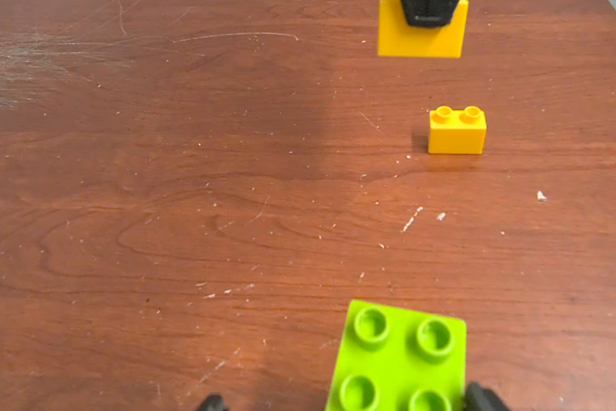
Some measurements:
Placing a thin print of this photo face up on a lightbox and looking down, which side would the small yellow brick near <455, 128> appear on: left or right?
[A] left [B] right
B
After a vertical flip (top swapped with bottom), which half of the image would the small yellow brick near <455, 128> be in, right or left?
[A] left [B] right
B
